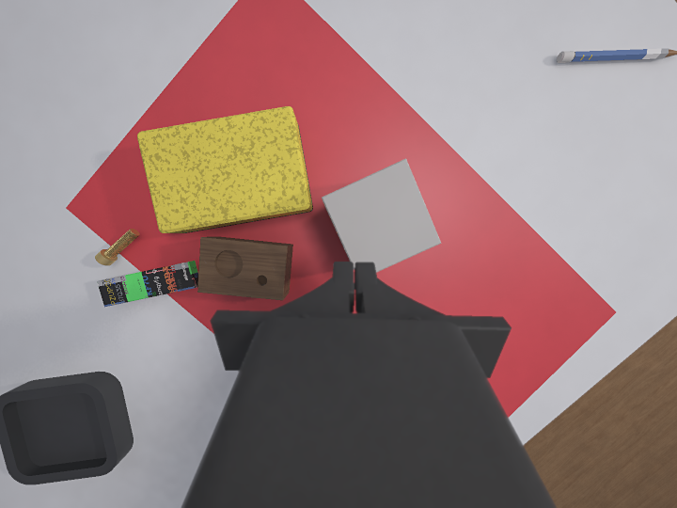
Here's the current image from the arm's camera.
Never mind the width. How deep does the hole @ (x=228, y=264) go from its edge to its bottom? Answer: 4 millimetres
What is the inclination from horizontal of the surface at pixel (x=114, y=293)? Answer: 0 deg
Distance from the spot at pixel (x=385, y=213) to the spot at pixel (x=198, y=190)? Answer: 132 millimetres
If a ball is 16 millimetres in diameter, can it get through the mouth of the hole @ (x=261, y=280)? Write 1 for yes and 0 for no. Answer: 0
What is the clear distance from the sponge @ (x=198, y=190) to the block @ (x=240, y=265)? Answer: 7 millimetres
